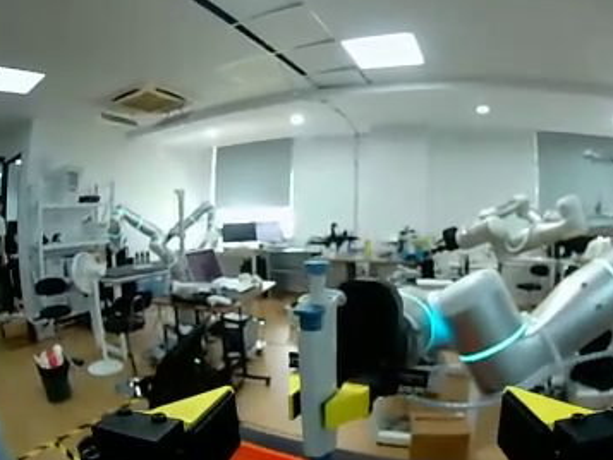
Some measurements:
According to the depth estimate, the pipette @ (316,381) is 0.8 ft from the camera.
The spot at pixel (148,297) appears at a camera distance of 7.6 ft.
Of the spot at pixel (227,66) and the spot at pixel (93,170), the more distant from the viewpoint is the spot at pixel (93,170).
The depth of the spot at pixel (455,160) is 15.6 ft.
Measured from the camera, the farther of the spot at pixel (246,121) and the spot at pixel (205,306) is the spot at pixel (246,121).
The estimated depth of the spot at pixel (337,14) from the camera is 7.4 ft.
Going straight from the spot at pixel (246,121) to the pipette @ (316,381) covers 15.9 ft.
